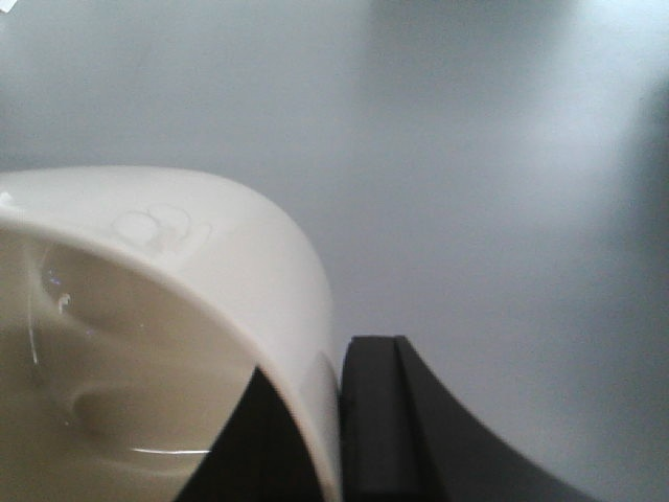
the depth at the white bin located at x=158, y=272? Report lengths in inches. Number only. 3.6
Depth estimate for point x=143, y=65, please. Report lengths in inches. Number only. 74.8
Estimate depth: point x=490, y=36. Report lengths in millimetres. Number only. 1765
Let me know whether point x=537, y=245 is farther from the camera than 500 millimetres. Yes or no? yes
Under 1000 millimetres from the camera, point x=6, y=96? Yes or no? no
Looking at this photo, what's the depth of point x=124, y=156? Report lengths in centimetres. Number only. 162.0
